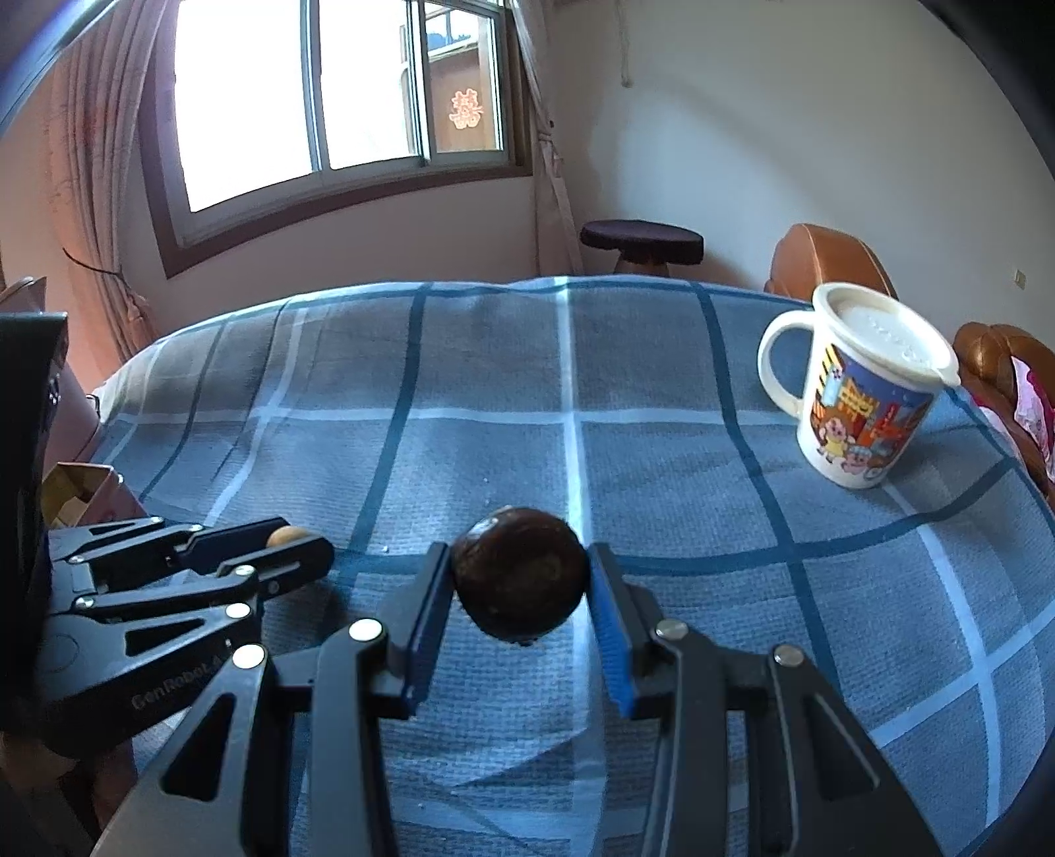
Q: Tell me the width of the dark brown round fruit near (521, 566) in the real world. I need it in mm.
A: ~38 mm
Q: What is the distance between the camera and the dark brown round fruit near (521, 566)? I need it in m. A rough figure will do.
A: ~0.11 m
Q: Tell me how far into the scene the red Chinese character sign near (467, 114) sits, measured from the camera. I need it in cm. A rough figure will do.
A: ~151 cm
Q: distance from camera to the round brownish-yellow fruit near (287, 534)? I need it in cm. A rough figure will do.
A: ~15 cm
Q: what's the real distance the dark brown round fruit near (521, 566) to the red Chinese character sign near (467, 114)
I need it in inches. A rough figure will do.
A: ~88 in
